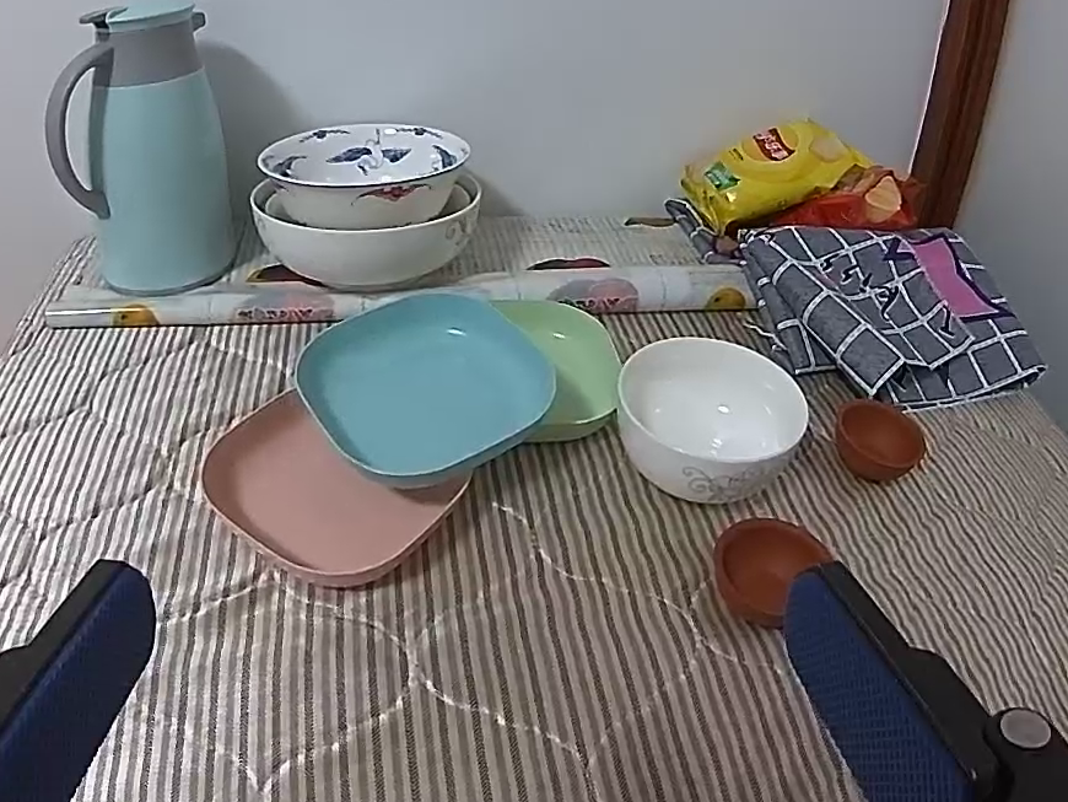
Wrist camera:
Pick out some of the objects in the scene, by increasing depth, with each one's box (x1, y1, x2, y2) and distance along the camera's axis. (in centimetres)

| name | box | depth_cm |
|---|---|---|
| small brown bowl | [714, 518, 834, 628] | 39.9 |
| pink square plate | [201, 391, 470, 587] | 44.6 |
| blue square plate | [295, 294, 556, 488] | 47.2 |
| small brown bowl | [834, 400, 927, 483] | 48.5 |
| white bowl | [617, 338, 809, 504] | 48.8 |
| green plate | [493, 301, 620, 442] | 55.1 |
| white bowl | [252, 176, 481, 291] | 56.8 |
| checkered cloth | [668, 200, 1045, 408] | 57.8 |
| rolled patterned sheet | [43, 217, 754, 329] | 68.3 |
| yellow snack bag | [681, 119, 873, 233] | 68.5 |
| white bowl | [258, 123, 470, 230] | 69.3 |

